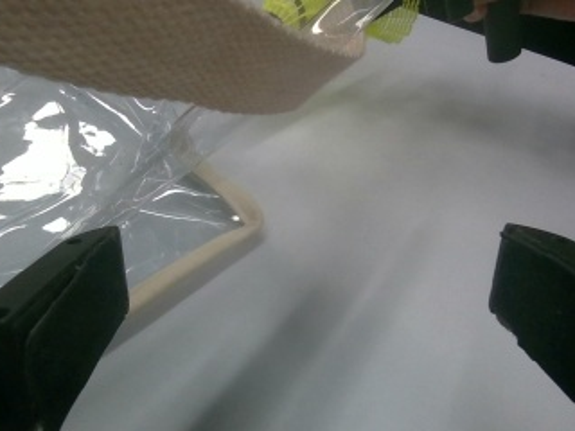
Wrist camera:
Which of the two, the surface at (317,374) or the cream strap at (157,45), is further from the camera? the surface at (317,374)
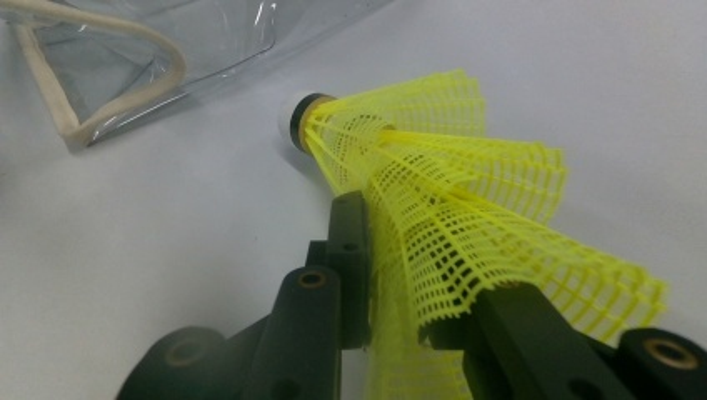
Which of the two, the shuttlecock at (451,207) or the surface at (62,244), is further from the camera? the surface at (62,244)
